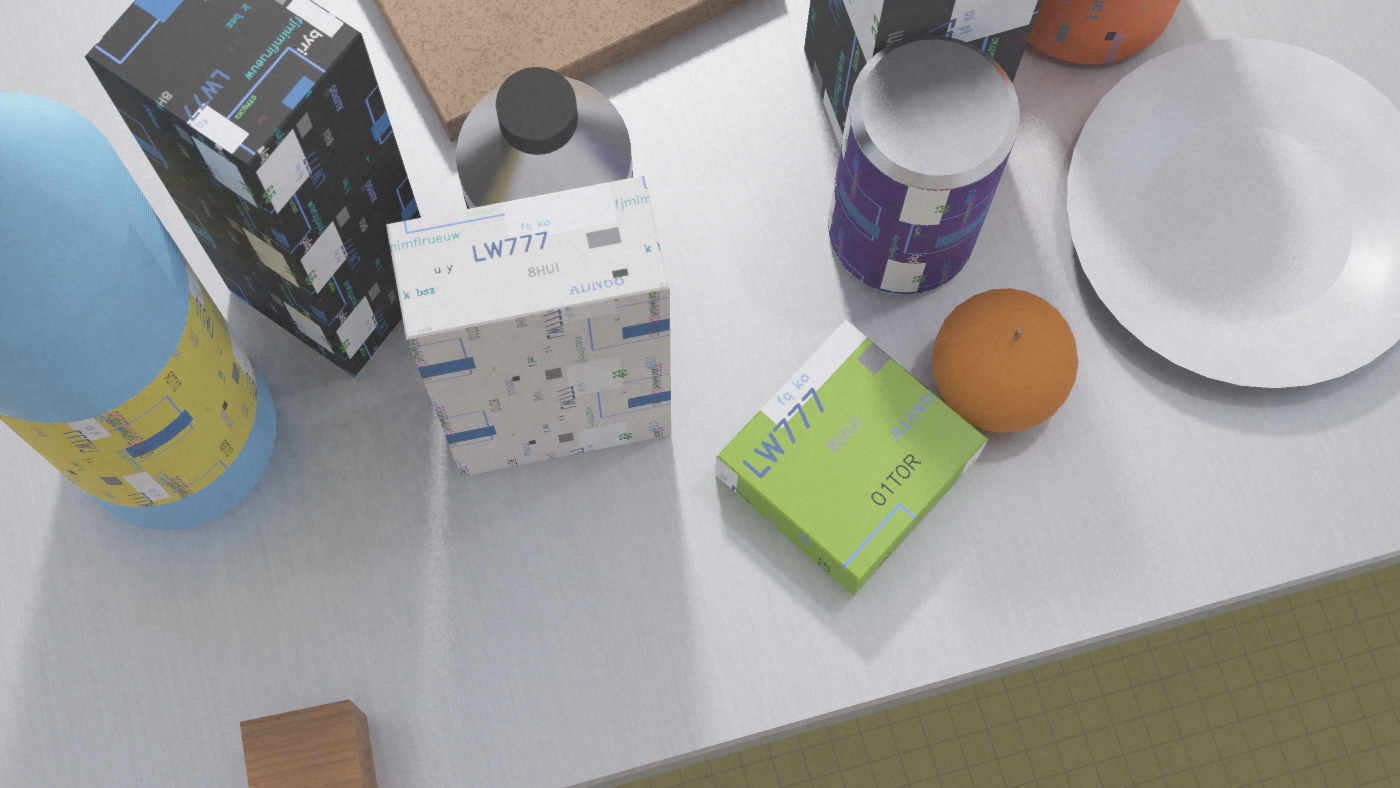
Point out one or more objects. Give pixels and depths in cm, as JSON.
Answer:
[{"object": "box", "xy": [271, 156], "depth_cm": 63.9}]

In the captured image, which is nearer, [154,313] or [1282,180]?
[154,313]

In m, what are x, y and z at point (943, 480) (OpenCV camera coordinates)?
(0.100, 0.036, 0.795)

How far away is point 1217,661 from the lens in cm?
166.8

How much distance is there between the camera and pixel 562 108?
28.24 inches

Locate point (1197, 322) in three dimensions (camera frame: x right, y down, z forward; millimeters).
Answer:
(216, -31, 839)

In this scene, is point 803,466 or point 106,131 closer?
point 803,466

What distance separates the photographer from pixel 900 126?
29.22 inches

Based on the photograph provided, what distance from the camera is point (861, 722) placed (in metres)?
1.65

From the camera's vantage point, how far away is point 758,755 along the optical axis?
1639 millimetres

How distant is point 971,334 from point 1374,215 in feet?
0.68

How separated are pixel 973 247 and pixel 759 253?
9.4 cm

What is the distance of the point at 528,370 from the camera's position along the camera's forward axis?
2.336 ft

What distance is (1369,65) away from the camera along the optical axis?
889mm

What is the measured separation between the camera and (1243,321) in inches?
33.24

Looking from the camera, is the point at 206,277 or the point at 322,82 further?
the point at 206,277

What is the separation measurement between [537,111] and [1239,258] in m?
0.33

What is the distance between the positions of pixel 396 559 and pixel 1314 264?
1.381 feet
